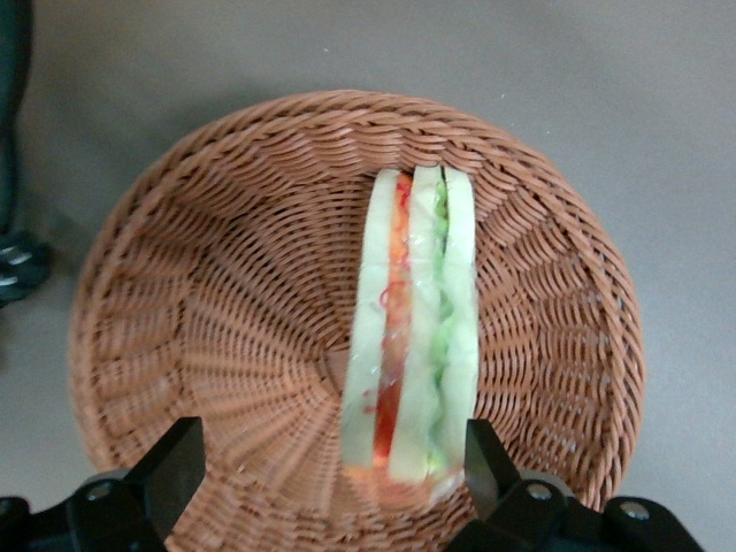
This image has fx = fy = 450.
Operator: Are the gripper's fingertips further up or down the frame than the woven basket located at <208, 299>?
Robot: down
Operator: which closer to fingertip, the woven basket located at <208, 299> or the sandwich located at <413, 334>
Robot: the sandwich
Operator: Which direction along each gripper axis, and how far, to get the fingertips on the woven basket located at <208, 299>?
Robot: left: 3.3 inches, then up: 1.0 inches, then forward: 4.2 inches
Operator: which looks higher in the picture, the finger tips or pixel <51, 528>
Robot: the finger tips
